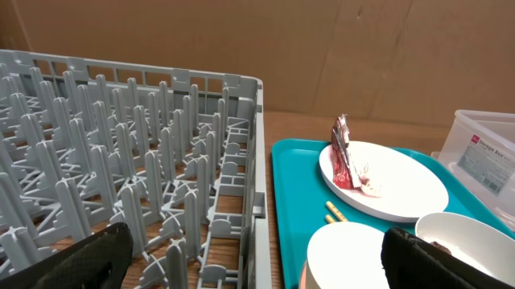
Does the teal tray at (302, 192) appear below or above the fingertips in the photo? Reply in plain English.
In the photo, the teal tray at (302, 192) is above the fingertips.
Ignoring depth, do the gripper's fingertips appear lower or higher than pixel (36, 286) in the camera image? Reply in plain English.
The gripper's fingertips are higher in the camera image.
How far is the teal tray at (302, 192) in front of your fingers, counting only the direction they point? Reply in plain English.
Something like 9.2 inches.
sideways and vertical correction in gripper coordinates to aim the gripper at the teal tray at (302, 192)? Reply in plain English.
The sideways and vertical offset from the gripper's axis to the teal tray at (302, 192) is 2.5 inches to the right and 6.0 inches down.
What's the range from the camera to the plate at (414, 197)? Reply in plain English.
The camera is 15.0 inches from the plate at (414, 197).
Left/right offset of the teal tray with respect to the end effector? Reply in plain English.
Should be 2.5 inches to the right.
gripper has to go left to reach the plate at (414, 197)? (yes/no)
no
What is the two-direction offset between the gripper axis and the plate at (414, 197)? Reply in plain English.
To center the plate at (414, 197) on the tool axis, the gripper moves 9.0 inches to the right and 6.5 inches down.
